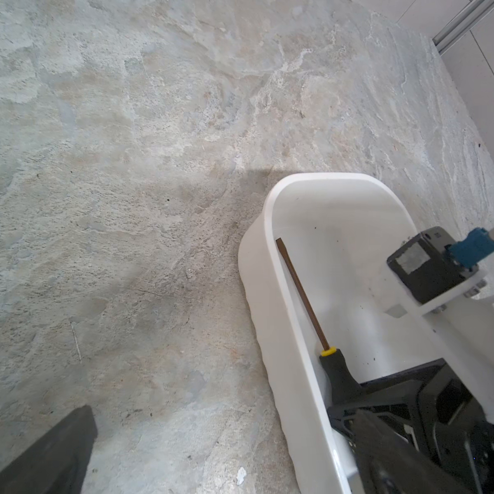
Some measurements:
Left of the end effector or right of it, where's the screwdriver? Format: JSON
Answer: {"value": "right"}
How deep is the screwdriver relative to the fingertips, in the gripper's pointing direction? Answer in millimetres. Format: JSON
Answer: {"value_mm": 84}
